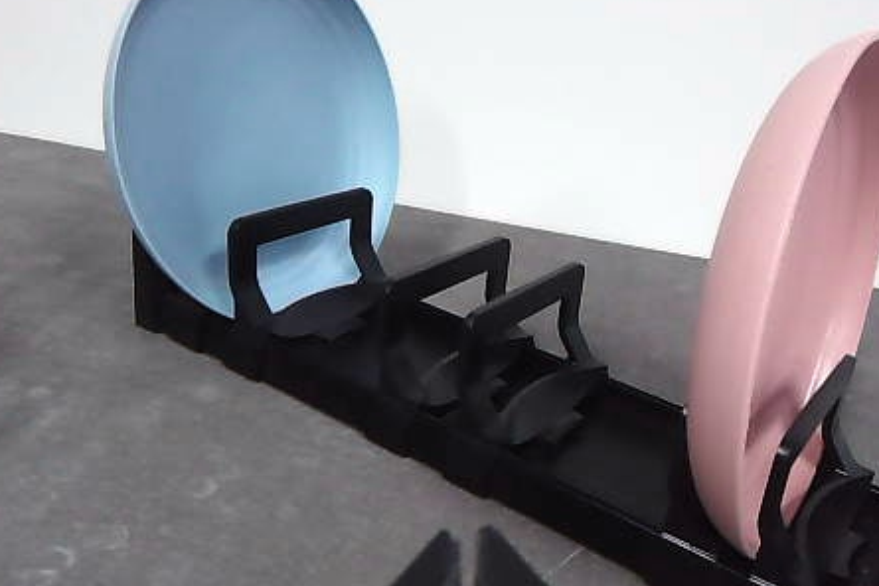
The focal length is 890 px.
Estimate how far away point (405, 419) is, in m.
0.41
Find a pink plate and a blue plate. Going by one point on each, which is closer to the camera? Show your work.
Pink plate: pixel (777, 269), depth: about 26.3 cm
Blue plate: pixel (245, 87), depth: about 48.7 cm
Compare the depths: 26.3 < 48.7
Closer to the camera: pink plate
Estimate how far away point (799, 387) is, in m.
0.42
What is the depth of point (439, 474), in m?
0.41
